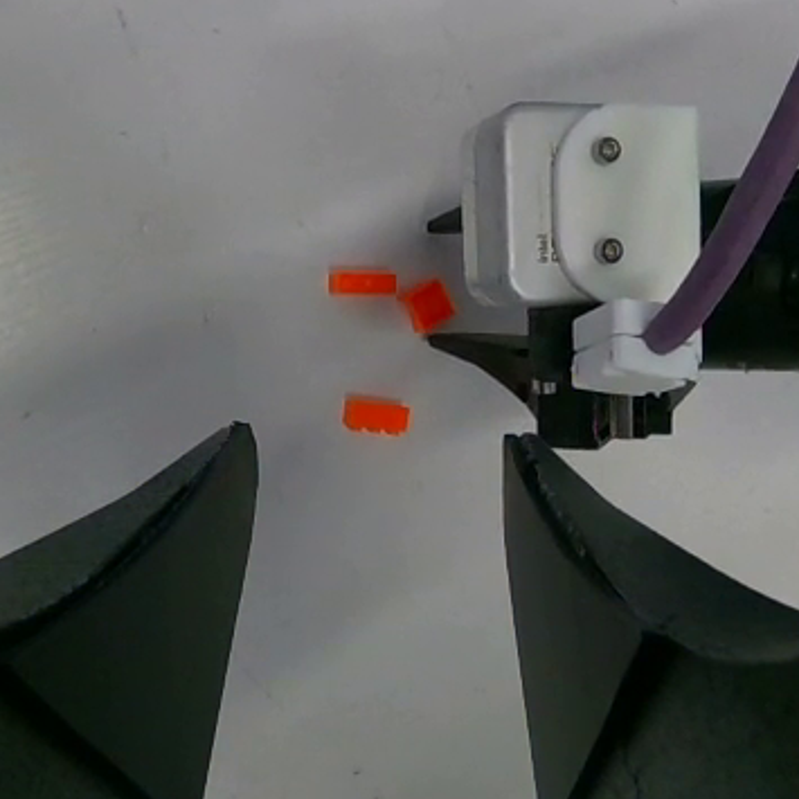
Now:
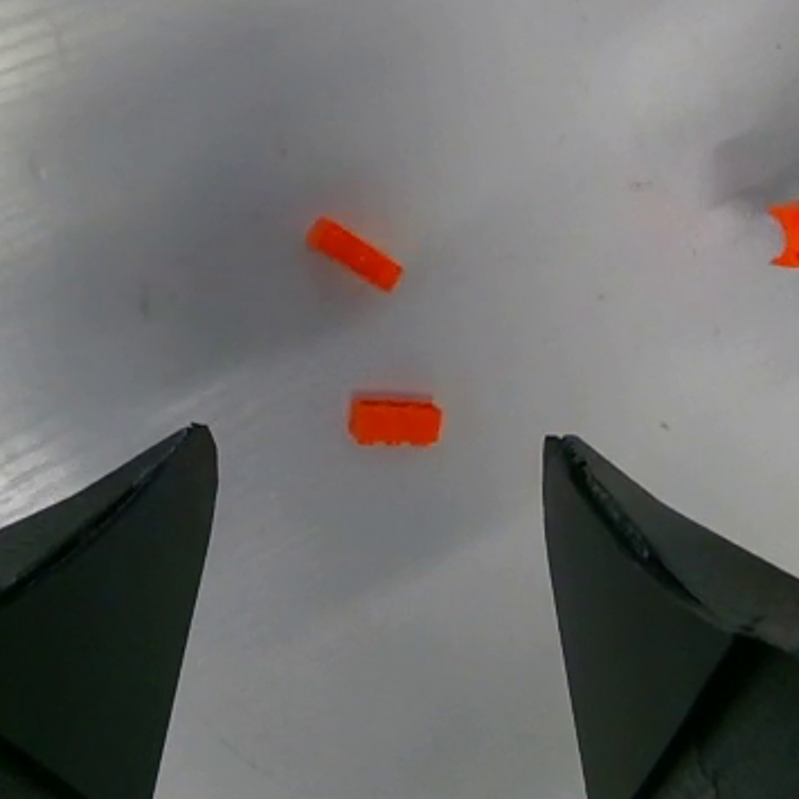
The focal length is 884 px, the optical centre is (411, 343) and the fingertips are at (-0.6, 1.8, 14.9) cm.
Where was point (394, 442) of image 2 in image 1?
[375, 431]
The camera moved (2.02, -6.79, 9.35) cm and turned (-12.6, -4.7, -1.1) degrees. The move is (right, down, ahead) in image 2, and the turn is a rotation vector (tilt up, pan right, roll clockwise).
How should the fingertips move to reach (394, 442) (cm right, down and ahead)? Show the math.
Same point in image 1: (375, 431)
Lens distortion: small
Without the rotation = (375, 431) rotated by (12.6, 4.7, 1.1) degrees = (448, 236)
Parallax in y = 236 − 442 = -206 px
Pixels from centre = 236 − 343 = -107 px
Depth = (focal length × move down − pixels from centre × move ahead) ÷ parallax = (884 × (-6.79) − (-107) × 9.35) ÷ (-206) = (-6002.36 − (-1000.45)) ÷ (-206) = -5001.91 ÷ (-206) = 24.3 cm
Right of the camera = (x − centre x) × depth ÷ focal length = (394 − 411) × 24.3 ÷ 884 = -0.5 cm
Down from the camera = (y − centre y) × depth ÷ focal length = (442 − 343) × 24.3 ÷ 884 = 2.7 cm
From the fingertips = (right, down, depth) − fingertips = (-0.5, 2.7, 24.3) − (-0.6, 1.8, 14.9) = (0.1, 0.9, 9.4) cm
Would the fingertips close on that exact spot? no
